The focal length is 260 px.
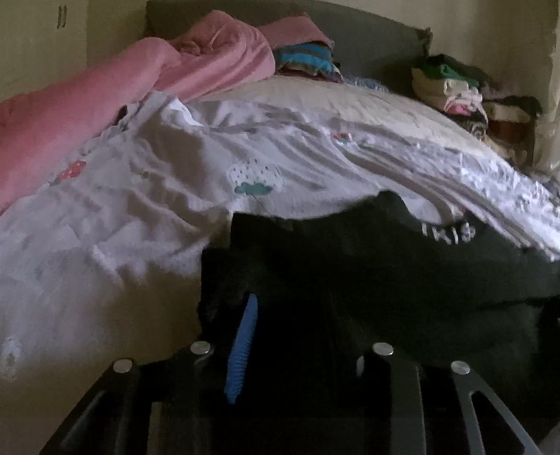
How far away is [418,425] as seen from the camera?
0.04m

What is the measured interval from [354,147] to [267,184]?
0.24 metres

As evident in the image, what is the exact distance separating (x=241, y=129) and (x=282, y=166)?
0.12 metres

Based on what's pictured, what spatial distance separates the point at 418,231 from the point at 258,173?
6.60 inches

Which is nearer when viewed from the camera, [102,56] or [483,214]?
[483,214]

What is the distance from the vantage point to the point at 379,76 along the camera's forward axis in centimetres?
154.8

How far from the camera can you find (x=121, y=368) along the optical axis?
63 millimetres

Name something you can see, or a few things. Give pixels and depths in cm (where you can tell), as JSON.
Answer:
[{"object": "pink duvet", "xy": [79, 106]}, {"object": "white printed bed sheet", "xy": [142, 204], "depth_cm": 22.4}]

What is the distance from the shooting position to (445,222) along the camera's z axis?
259 mm

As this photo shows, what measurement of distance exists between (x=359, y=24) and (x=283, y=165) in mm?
1834

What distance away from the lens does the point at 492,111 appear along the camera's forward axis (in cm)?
113.8

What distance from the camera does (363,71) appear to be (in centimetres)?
153.8

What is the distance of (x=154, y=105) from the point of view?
41.5cm

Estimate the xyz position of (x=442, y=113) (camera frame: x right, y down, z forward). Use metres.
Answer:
(1.002, -0.722, 1.292)

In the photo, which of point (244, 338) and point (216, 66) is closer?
point (244, 338)

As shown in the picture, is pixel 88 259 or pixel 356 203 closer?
pixel 88 259

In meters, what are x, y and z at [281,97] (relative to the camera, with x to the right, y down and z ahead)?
(0.002, -0.417, 0.768)

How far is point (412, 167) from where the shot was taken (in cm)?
37.7
